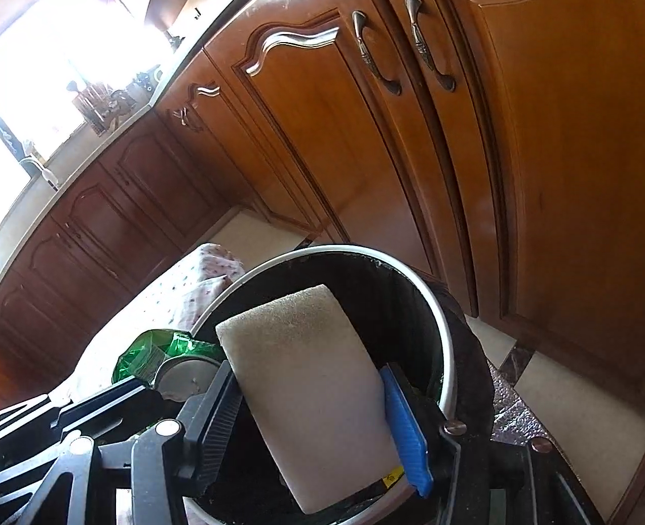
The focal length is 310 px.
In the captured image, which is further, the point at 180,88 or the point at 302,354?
the point at 180,88

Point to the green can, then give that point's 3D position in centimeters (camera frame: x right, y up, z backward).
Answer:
(150, 352), at (-10.2, -5.2, -16.0)

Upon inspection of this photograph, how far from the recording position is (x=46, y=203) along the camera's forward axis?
50.15 inches

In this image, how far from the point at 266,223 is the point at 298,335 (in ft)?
4.118

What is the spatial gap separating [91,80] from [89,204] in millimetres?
857

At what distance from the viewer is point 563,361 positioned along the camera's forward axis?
0.423m

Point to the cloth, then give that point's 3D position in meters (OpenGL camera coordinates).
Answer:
(181, 298), at (-0.164, -0.040, -0.336)

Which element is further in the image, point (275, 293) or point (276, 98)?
point (276, 98)

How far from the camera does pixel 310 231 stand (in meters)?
0.966

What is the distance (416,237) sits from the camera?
548 mm

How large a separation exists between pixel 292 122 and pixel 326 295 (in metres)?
0.514

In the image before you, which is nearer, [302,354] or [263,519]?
[302,354]

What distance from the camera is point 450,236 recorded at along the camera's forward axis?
464 millimetres

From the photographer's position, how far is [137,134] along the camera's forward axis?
1.175 meters

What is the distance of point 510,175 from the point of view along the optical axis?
29.9 cm

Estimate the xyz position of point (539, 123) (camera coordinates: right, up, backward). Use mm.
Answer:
(206, 136, -222)

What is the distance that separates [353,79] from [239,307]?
313 millimetres

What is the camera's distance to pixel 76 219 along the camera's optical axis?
1112 mm

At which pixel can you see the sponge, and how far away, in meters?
[307,395], 0.098 meters

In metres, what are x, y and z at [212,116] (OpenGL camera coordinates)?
(-0.308, 0.425, -0.788)
